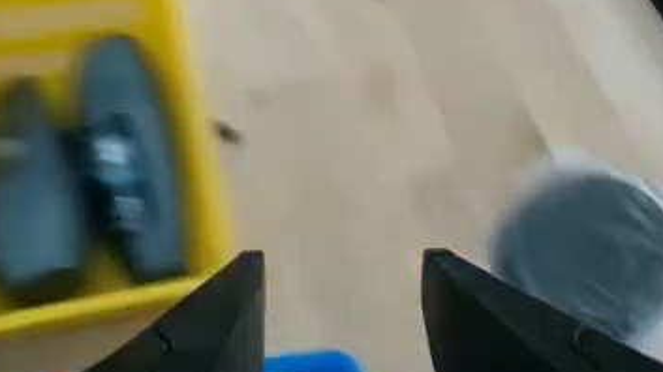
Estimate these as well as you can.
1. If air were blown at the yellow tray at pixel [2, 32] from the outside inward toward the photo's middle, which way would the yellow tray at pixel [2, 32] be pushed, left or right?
right
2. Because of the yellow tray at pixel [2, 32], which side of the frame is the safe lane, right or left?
right
